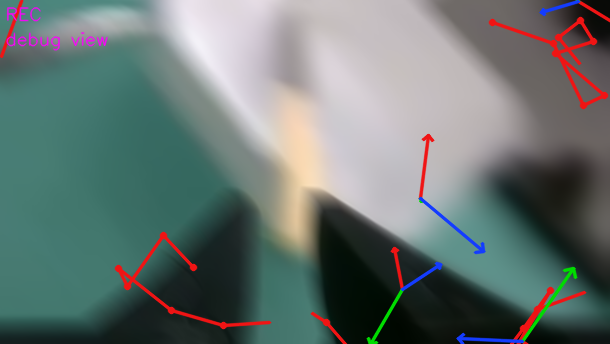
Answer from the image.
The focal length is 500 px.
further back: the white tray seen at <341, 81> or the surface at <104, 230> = The white tray seen at <341, 81>
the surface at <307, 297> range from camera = 28.3 centimeters
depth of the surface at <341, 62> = 36.2 centimeters
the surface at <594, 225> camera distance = 36.2 centimeters
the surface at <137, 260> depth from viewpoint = 25.4 centimeters
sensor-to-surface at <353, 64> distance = 35.8 centimeters
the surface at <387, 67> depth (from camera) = 34.1 centimeters
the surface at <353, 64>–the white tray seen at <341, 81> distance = 1.5 centimeters
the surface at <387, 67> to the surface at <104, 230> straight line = 20.7 centimeters
